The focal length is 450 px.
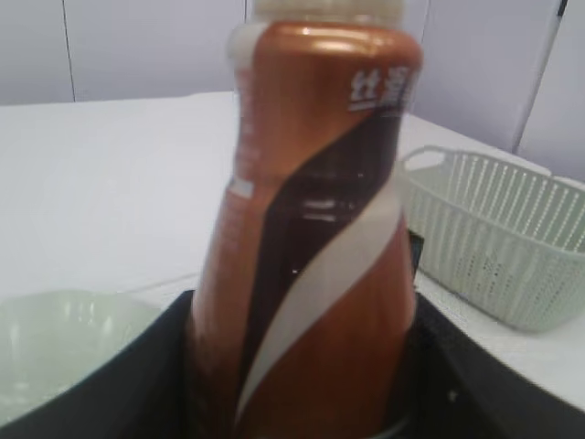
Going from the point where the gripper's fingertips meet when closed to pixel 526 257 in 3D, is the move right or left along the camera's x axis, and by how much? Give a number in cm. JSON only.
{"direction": "right", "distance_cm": 17.3}

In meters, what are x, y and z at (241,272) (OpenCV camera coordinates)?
(-0.009, 0.011, 0.075)

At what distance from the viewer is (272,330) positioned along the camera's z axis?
73 mm

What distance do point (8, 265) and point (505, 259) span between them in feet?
1.359

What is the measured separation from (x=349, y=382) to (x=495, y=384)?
2.5 centimetres

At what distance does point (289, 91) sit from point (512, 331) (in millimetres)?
380

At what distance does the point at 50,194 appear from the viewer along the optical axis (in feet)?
1.684

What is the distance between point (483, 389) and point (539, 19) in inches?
33.12

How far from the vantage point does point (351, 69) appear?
0.071 meters

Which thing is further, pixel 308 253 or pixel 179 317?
pixel 179 317

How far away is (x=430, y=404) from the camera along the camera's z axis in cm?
9.2

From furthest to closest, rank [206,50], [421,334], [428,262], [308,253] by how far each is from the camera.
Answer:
[206,50]
[428,262]
[421,334]
[308,253]

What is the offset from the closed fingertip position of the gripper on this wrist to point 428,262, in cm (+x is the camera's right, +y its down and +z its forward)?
(12.4, 2.3, 30.3)

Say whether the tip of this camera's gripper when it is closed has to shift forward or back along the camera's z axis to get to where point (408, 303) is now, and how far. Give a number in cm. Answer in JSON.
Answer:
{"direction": "back", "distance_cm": 3.6}

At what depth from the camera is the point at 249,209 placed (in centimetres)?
7.6

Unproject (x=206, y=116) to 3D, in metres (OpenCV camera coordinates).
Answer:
(-0.158, -0.159, 0.818)

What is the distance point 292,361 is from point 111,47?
0.894 m

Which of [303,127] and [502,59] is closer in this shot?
[303,127]

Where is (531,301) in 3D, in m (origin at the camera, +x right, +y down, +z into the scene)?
(0.186, 0.075, 0.353)

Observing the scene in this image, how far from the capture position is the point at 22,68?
0.782m

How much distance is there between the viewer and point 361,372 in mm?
75

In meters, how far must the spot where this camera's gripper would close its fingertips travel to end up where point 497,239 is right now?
0.282

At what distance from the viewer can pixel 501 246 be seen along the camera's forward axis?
35.4 cm

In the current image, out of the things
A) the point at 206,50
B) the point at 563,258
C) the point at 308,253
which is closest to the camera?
the point at 308,253

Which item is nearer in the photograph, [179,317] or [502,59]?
[179,317]

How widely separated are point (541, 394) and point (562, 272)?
0.303 meters

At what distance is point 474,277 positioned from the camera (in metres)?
0.383
